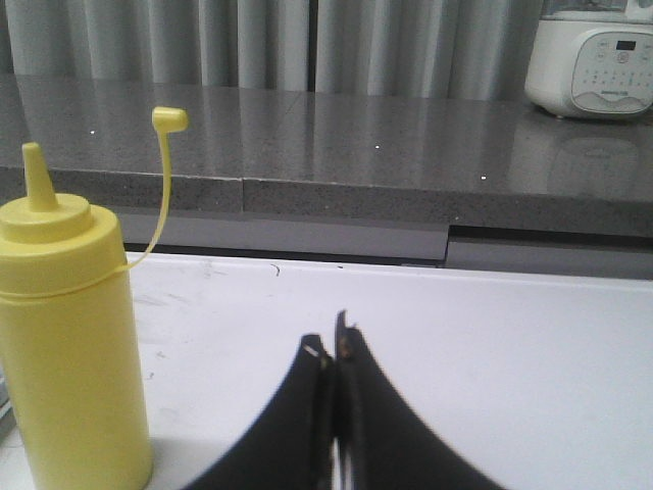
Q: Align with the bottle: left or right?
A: Left
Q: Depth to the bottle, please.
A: 229 mm
